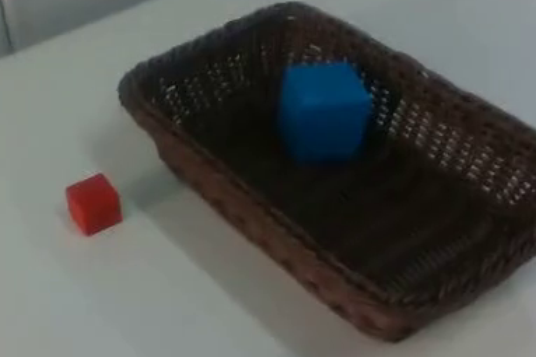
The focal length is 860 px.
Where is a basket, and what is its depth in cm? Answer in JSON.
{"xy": [455, 192], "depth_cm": 59.9}
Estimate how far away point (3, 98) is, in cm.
73.3
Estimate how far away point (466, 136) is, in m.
0.59
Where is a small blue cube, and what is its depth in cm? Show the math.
Location: (325, 98)
Endpoints: (321, 65), (328, 160)
Apparent span = sqrt((328 - 321)^2 + (160 - 65)^2) = 95 px
Real span ≈ 6.8 cm
Distance = focal length * real span / apparent span = 860 * 6.8 / 95 = 61.6 cm
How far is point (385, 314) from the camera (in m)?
0.46
